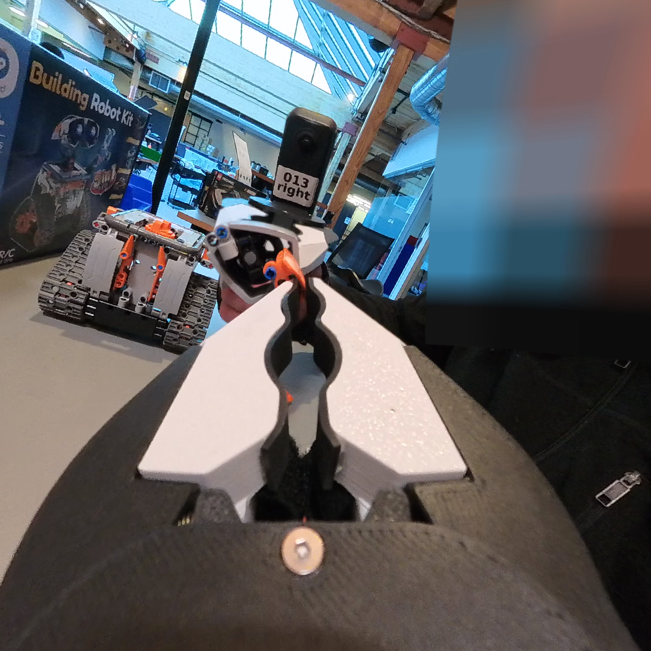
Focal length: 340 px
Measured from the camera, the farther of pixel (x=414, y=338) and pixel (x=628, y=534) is pixel (x=414, y=338).
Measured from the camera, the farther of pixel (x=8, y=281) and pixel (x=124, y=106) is pixel (x=124, y=106).
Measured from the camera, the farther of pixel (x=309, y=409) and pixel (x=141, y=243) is pixel (x=309, y=409).
